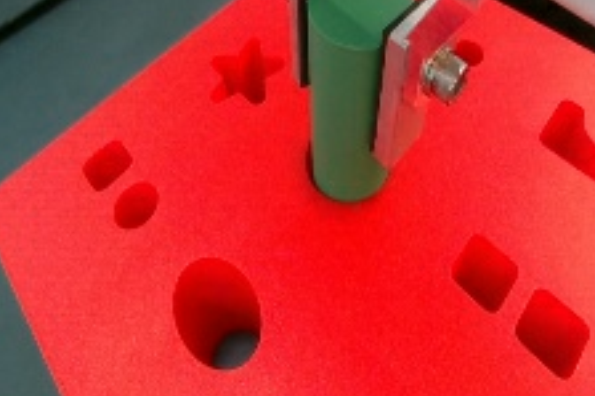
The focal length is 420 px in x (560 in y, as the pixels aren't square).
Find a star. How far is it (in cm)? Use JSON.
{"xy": [243, 73], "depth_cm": 21.4}
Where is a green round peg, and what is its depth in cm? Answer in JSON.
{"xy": [349, 86], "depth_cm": 12.3}
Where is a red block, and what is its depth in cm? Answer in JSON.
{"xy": [312, 386], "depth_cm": 12.9}
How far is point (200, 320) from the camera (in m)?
0.166
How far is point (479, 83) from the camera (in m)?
0.187
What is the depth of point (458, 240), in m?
0.150
